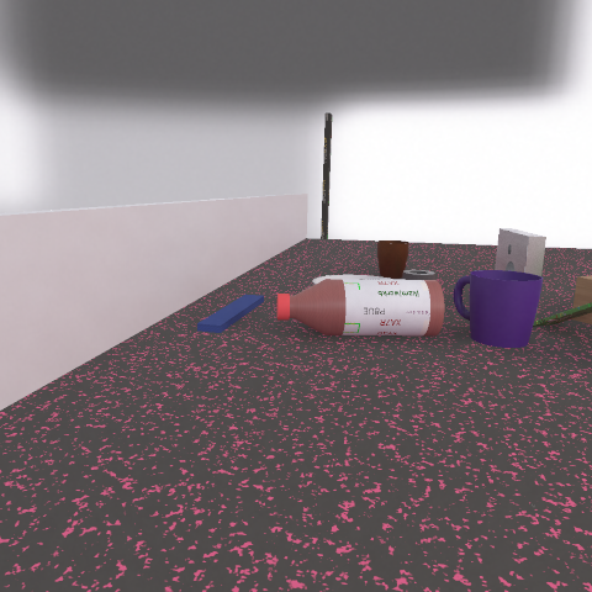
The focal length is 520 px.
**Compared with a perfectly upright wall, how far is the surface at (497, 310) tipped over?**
5 deg

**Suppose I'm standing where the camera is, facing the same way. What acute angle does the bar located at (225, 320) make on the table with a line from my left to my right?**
77 deg

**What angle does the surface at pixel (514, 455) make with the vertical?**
90 deg

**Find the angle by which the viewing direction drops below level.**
12 deg

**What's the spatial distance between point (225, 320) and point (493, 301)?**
11.7 inches

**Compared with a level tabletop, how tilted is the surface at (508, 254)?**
88 deg

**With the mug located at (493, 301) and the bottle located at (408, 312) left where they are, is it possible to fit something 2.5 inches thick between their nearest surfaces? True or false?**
false

